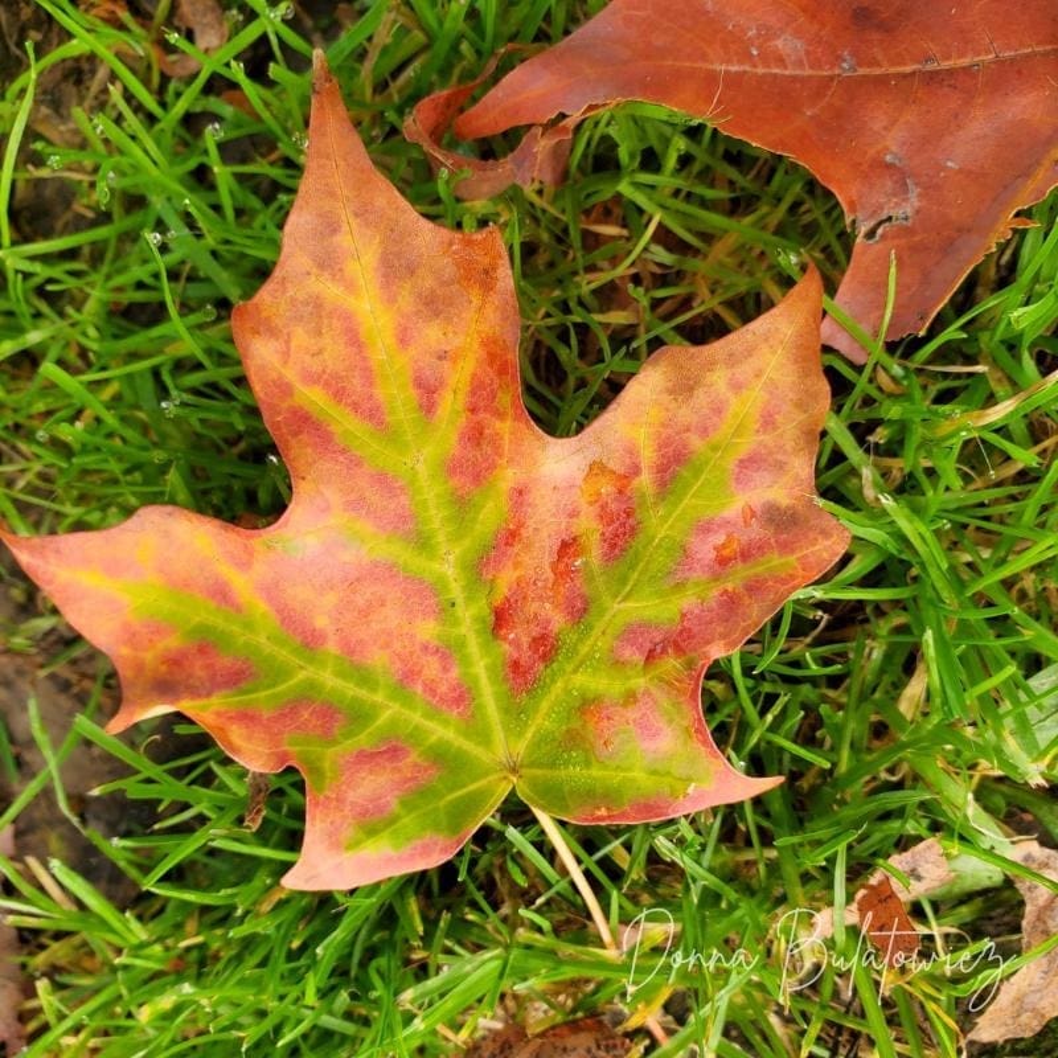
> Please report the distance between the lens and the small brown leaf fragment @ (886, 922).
About 0.228 m
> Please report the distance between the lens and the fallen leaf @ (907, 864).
About 0.229 m
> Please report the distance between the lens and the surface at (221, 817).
About 0.232 m
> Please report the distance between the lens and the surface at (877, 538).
About 0.224 m
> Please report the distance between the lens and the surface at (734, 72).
About 0.209 m
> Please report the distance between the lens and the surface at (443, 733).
About 0.206 m
